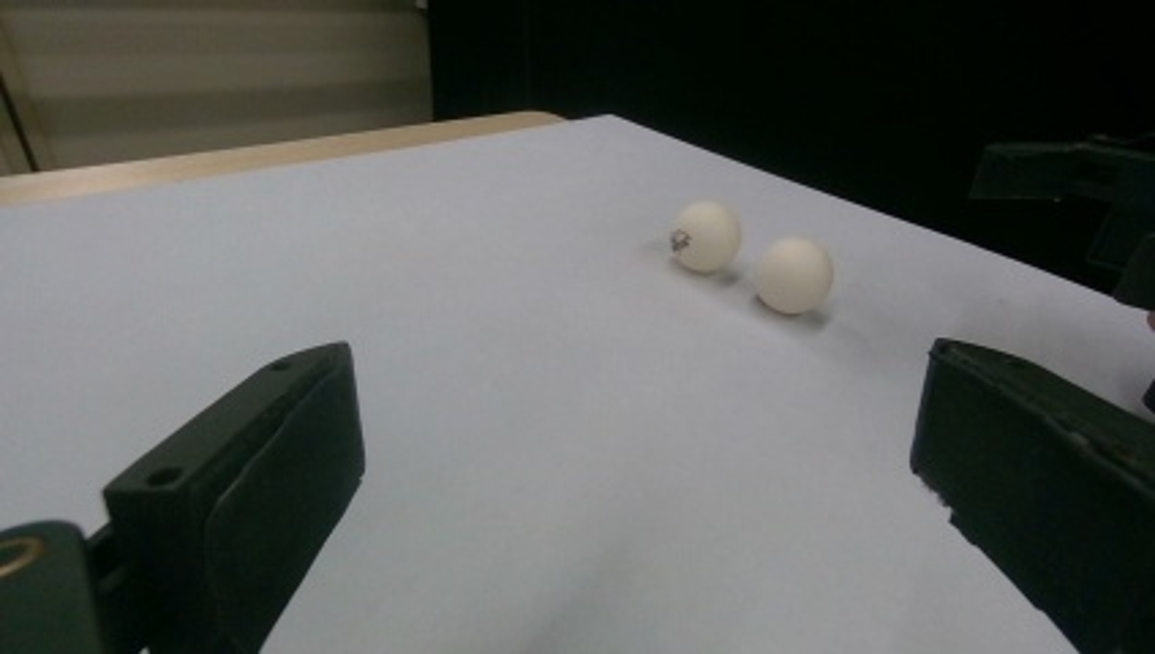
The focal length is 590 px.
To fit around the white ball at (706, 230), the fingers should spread 3.7 cm.
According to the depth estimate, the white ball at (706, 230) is 32.0 cm from the camera.
